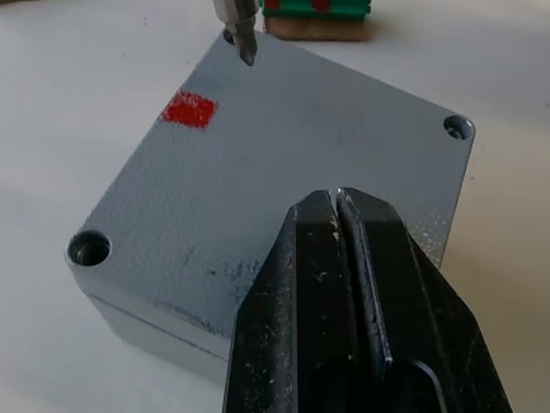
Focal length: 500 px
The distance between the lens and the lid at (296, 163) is 11.4 centimetres.
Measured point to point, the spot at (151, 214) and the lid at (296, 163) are 3.4 centimetres apart.
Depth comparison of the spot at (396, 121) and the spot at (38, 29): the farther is the spot at (38, 29).
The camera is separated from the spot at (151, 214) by 10.4 centimetres.
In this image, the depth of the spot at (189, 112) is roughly 11.6 centimetres.
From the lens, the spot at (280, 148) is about 11.5 centimetres away.
